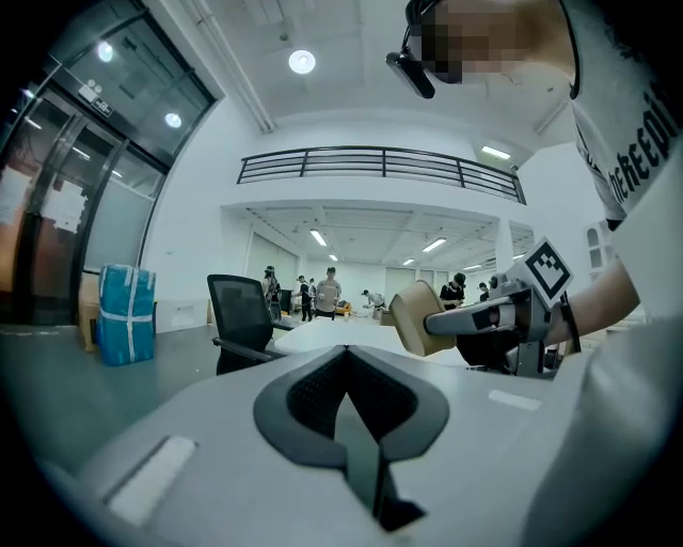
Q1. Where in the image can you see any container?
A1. (418,318)

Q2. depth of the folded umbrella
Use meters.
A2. Not visible.

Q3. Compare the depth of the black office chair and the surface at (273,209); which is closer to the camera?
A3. The black office chair.

